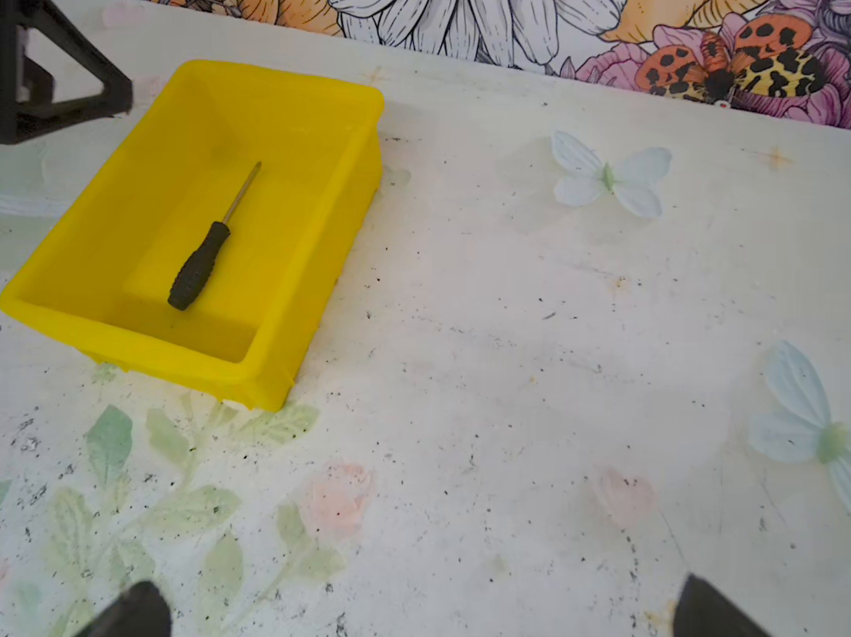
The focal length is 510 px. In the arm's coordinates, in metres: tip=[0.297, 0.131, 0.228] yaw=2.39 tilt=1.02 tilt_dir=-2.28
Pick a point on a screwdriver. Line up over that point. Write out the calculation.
Screwdriver: at (194, 273)
Going straight down, the gripper lands at: (438, 632)
Gap right in the image ≈ -0.179 m
Gap up in the image ≈ 0.221 m
Image right, in the arm's axes = (cos(yaw), sin(yaw)) = (cos(2.39), sin(2.39)) = (-0.731, 0.683)
Image up, in the arm's axes = (-sin(yaw), cos(yaw)) = (-0.683, -0.731)
Move = gap right * image right + gap up * image up = -0.179 * (-0.731, 0.683) + 0.221 * (-0.683, -0.731) = (-0.020, -0.284) m
Goal = tip + move = (0.297, 0.131) + (-0.020, -0.284) = (0.277, -0.153) m
Distance to move = sqrt((-0.020)^2 + (-0.284)^2) = 0.285 m
Lined up before the move (within 0.02 m)? 0.285 >= 0.02, so no
